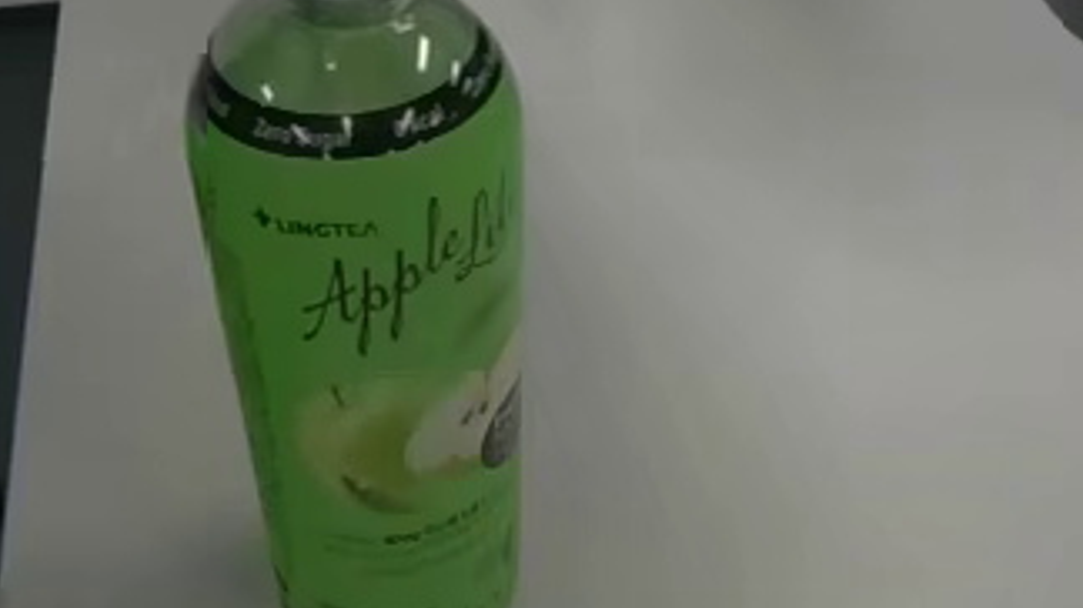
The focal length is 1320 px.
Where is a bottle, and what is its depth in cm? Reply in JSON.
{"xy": [355, 168], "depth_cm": 22.3}
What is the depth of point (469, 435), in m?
0.28
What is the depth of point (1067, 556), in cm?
37.2
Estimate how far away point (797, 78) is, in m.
0.54
